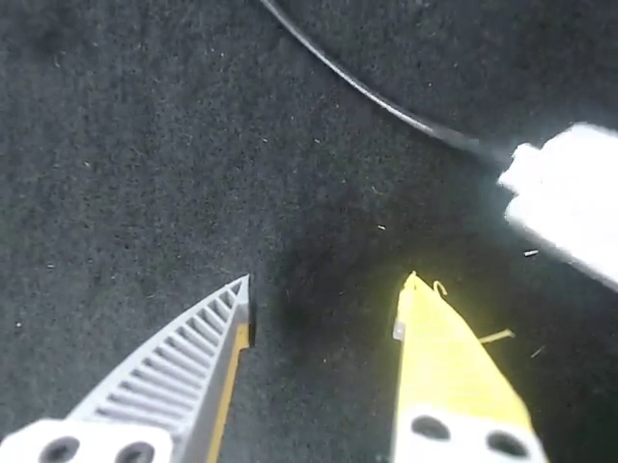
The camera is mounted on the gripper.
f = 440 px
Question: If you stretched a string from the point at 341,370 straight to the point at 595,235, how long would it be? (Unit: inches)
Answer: My estimate is 3.1in.

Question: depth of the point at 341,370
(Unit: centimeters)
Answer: I'd say 13.4cm.

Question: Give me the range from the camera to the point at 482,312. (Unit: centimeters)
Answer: About 13.1cm.

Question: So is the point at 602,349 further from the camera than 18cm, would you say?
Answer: No

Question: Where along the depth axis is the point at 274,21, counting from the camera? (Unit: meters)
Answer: About 0.133m from the camera.

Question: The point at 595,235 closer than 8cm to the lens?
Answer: No

